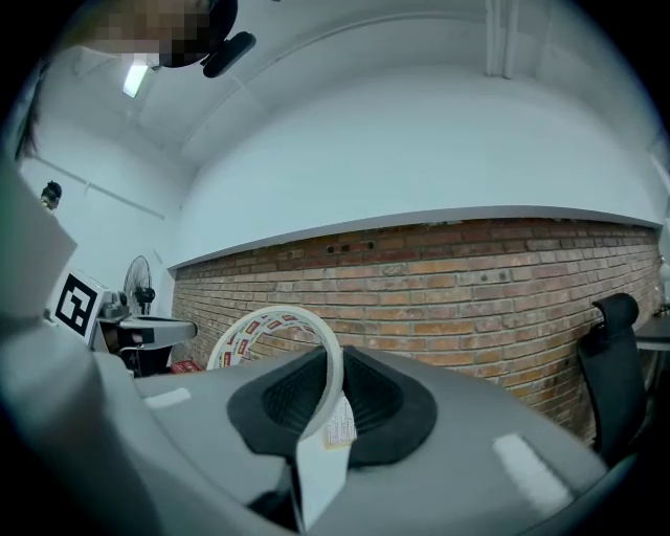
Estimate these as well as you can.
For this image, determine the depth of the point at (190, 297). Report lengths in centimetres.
132.9 cm.
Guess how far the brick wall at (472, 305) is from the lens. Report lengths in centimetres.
48.6 cm.
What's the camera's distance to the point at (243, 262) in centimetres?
104.1 cm.
